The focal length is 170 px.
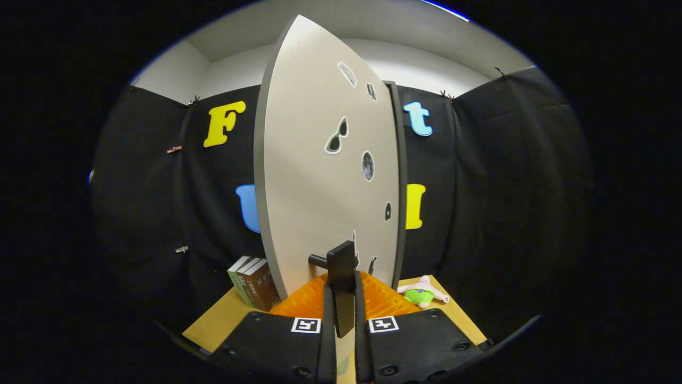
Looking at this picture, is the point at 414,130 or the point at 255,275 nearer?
the point at 255,275

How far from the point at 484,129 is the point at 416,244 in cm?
90.6

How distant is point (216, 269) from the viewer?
0.795 meters

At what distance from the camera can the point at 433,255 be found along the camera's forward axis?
992 millimetres

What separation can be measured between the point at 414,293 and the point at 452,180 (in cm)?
76.0

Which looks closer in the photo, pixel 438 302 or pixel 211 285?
pixel 438 302

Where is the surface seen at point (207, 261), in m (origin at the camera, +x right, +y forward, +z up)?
(-0.867, 0.778, -0.453)

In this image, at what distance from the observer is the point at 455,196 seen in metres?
0.939

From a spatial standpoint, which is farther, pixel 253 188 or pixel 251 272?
pixel 253 188

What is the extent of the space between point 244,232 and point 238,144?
54.9cm

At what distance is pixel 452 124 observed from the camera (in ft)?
2.796

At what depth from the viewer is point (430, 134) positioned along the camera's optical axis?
2.846ft

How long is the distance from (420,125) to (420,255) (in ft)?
2.985

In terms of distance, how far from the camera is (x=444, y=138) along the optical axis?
0.872 metres

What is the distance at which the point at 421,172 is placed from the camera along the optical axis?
2.985 feet

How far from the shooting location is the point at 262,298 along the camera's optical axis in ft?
1.734

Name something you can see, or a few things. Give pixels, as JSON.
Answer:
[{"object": "wooden table", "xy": [218, 322]}, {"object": "cabinet door", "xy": [319, 176]}]

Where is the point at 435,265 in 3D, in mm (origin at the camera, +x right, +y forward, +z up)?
(624, 1006, -528)
